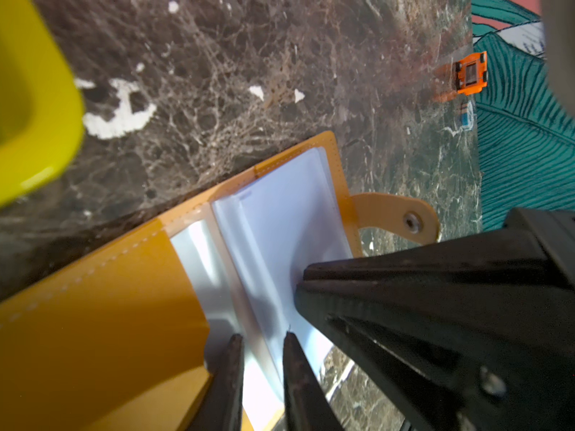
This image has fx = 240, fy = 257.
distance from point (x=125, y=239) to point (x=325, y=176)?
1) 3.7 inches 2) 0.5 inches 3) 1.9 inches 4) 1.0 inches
1) 3.7 inches
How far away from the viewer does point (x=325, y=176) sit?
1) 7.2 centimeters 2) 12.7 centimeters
2) 12.7 centimeters
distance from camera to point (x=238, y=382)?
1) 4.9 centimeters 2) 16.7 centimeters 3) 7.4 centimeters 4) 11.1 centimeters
3) 7.4 centimeters
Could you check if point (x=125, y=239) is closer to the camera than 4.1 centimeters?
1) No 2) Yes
1) No
